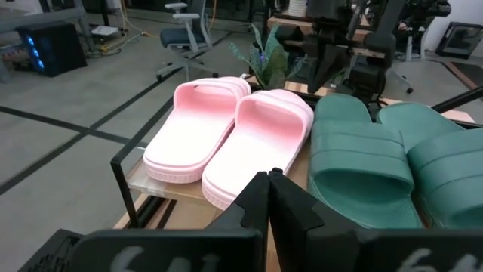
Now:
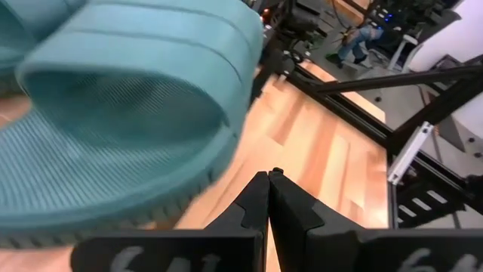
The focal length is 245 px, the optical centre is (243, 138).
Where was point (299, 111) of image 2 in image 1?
hidden
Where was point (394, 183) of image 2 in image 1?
out of view
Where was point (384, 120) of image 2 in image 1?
[475, 120]
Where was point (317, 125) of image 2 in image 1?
hidden
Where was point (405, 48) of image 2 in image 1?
[416, 38]
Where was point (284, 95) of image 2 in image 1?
hidden
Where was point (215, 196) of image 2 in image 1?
hidden
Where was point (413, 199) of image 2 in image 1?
out of view
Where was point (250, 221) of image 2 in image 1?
on the gripper
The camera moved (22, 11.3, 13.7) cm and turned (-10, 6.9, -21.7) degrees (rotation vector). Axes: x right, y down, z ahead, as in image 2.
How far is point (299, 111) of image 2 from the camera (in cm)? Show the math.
In image 1: hidden, so can't triangulate
Depth by eye ≈ 55.1 cm
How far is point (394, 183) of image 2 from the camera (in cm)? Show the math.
In image 1: out of view, so can't triangulate
Depth by eye ≈ 52.7 cm
